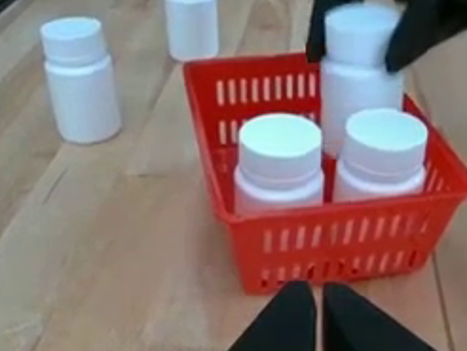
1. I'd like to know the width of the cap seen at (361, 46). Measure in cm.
About 3 centimetres
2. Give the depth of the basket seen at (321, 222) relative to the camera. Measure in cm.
About 26 centimetres
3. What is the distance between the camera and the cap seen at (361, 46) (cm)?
About 28 centimetres
